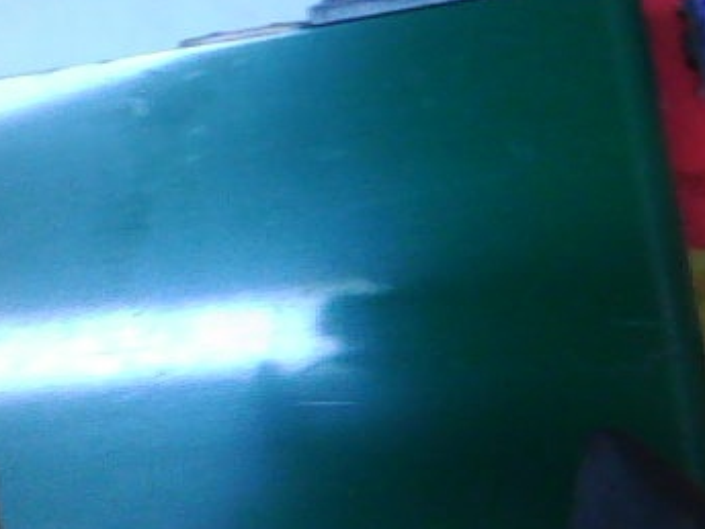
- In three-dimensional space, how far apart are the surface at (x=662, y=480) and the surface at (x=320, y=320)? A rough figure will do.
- 6 inches.
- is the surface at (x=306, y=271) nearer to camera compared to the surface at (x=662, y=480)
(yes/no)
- No.
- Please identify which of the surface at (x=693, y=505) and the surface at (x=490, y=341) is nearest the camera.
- The surface at (x=693, y=505).
